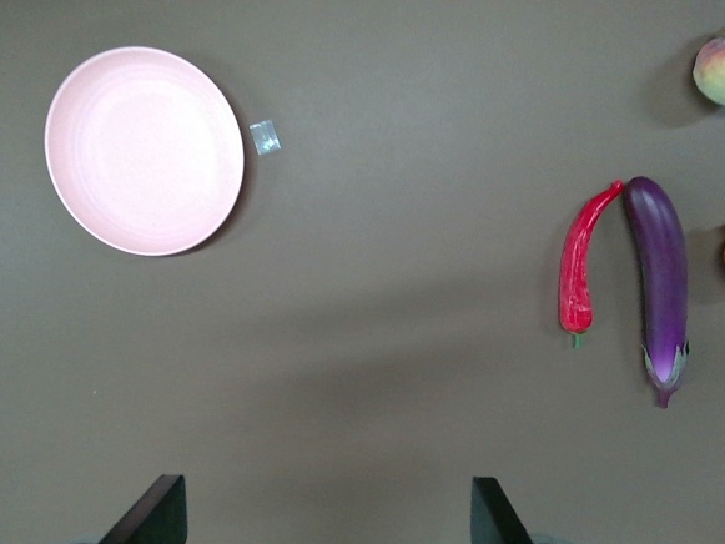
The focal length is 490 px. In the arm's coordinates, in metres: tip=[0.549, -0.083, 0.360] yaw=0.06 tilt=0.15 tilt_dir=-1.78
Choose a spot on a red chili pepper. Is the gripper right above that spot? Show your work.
Red chili pepper: pixel (574, 292)
Spot straight below the gripper: (364, 284)
Offset right in the image ≈ 0.217 m
Offset up in the image ≈ -0.007 m
Image right, in the arm's axes = (cos(yaw), sin(yaw)) = (cos(0.06), sin(0.06)) = (0.998, 0.060)
Image up, in the arm's axes = (-sin(yaw), cos(yaw)) = (-0.060, 0.998)
Move = offset right * image right + offset up * image up = 0.217 * (0.998, 0.060) + (-0.007) * (-0.060, 0.998) = (0.217, 0.006) m
New position = tip + move = (0.549, -0.083) + (0.217, 0.006) = (0.766, -0.077) m
Distance to move = sqrt(0.217^2 + 0.006^2) = 0.217 m
Lined up (within 0.02 m)? 0.217 >= 0.02, so no
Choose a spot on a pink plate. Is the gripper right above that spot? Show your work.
Pink plate: pixel (145, 142)
Spot straight below the gripper: (364, 284)
Offset right in the image ≈ -0.218 m
Offset up in the image ≈ 0.150 m
Image right, in the arm's axes = (cos(yaw), sin(yaw)) = (cos(0.06), sin(0.06)) = (0.998, 0.060)
Image up, in the arm's axes = (-sin(yaw), cos(yaw)) = (-0.060, 0.998)
Move = offset right * image right + offset up * image up = -0.218 * (0.998, 0.060) + 0.150 * (-0.060, 0.998) = (-0.227, 0.137) m
New position = tip + move = (0.549, -0.083) + (-0.227, 0.137) = (0.322, 0.054) m
Distance to move = sqrt((-0.227)^2 + 0.137^2) = 0.265 m
Lined up (within 0.02 m)? 0.265 >= 0.02, so no
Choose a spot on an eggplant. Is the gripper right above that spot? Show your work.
Eggplant: pixel (652, 215)
Spot straight below the gripper: (364, 284)
Offset right in the image ≈ 0.280 m
Offset up in the image ≈ 0.071 m
Image right, in the arm's axes = (cos(yaw), sin(yaw)) = (cos(0.06), sin(0.06)) = (0.998, 0.060)
Image up, in the arm's axes = (-sin(yaw), cos(yaw)) = (-0.060, 0.998)
Move = offset right * image right + offset up * image up = 0.280 * (0.998, 0.060) + 0.071 * (-0.060, 0.998) = (0.275, 0.088) m
New position = tip + move = (0.549, -0.083) + (0.275, 0.088) = (0.824, 0.005) m
Distance to move = sqrt(0.275^2 + 0.088^2) = 0.289 m
Lined up (within 0.02 m)? 0.289 >= 0.02, so no
